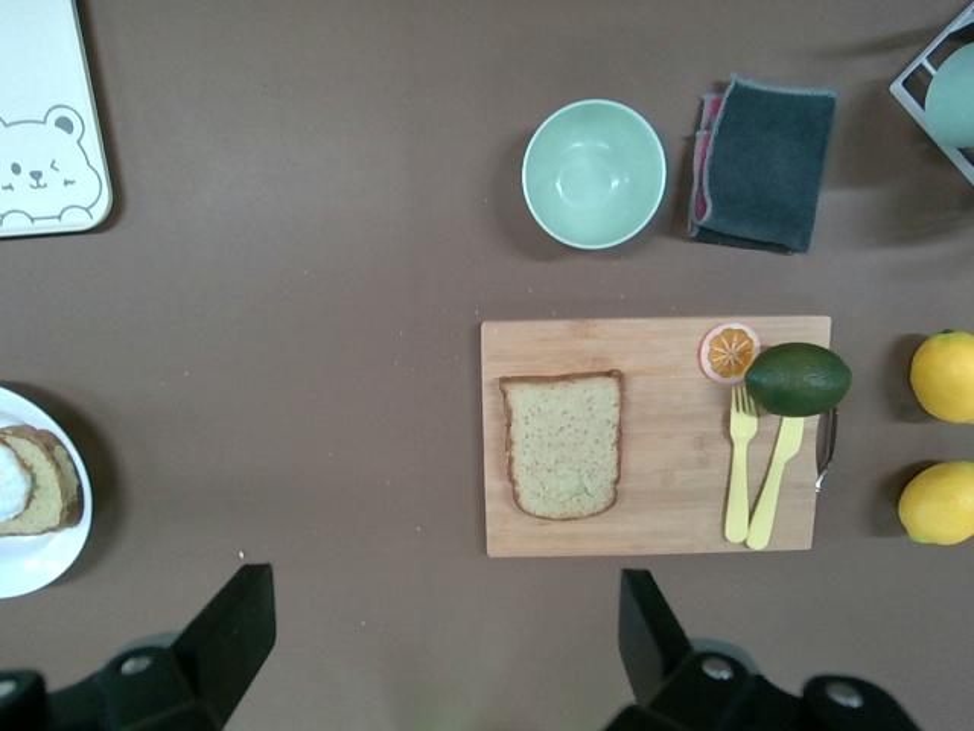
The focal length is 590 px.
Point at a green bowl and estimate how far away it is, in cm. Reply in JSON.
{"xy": [594, 174], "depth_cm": 52.6}
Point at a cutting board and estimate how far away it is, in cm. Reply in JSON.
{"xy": [667, 510], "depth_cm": 58.5}
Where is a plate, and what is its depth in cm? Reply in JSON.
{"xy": [32, 559], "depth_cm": 58.5}
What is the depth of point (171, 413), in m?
0.584
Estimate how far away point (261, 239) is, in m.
0.553
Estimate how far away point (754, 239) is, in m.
0.538
